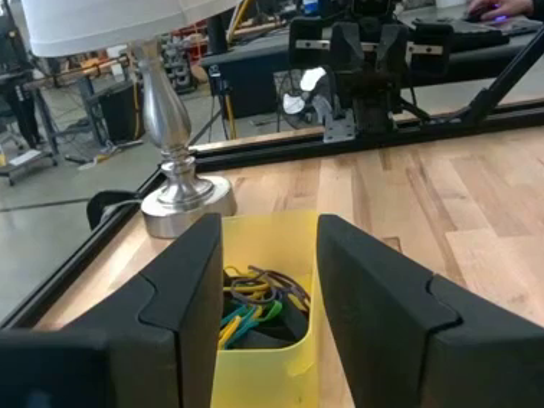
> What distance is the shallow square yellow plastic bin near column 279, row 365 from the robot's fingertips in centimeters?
Approximately 15.9 cm.
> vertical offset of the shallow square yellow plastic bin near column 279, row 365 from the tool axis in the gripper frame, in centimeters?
12.9 cm down.
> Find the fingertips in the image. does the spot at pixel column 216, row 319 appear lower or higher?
Lower.
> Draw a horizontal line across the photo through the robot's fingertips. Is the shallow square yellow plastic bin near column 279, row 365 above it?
No.
